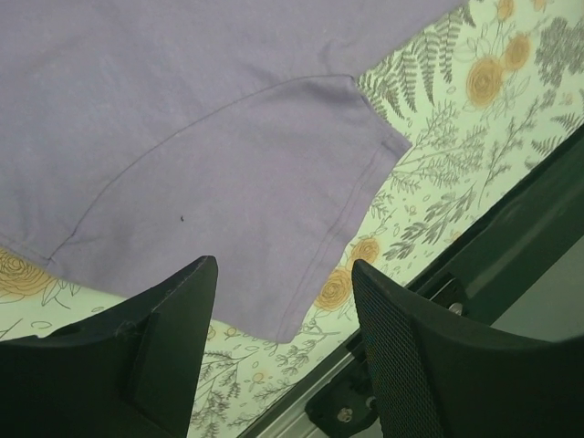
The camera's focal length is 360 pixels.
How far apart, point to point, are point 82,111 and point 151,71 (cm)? around 4 cm
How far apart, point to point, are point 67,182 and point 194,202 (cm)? around 7 cm
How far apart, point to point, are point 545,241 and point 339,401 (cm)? around 29 cm
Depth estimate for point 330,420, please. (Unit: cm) around 34 cm
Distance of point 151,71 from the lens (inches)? around 8 in
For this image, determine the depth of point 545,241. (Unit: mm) around 396 mm
